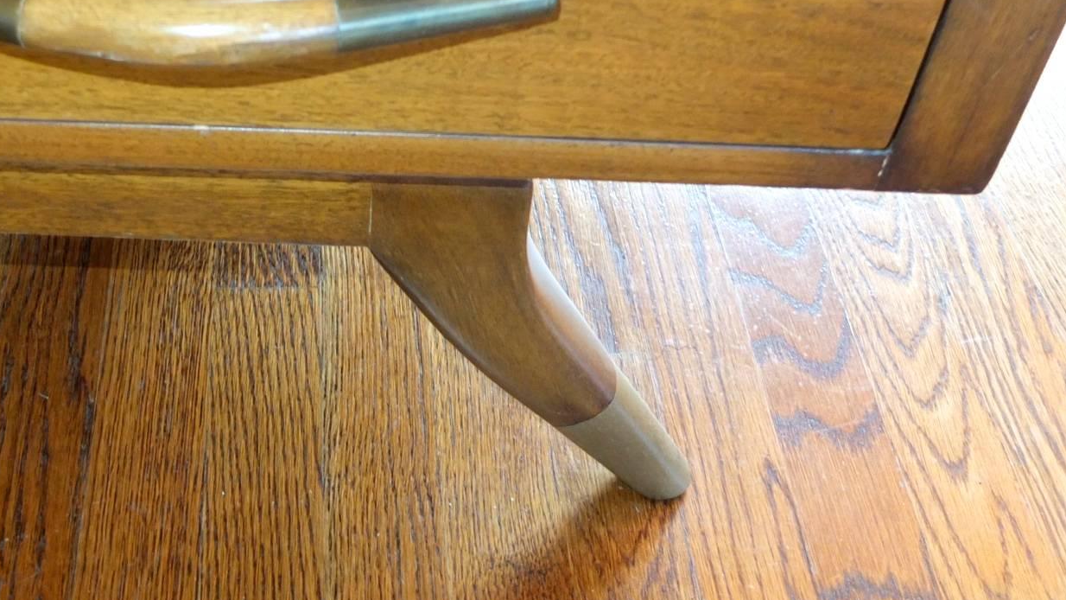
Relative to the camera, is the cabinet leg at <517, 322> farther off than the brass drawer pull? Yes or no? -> yes
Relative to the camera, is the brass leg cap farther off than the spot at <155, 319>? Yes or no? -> no
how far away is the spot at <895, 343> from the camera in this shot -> 982 millimetres
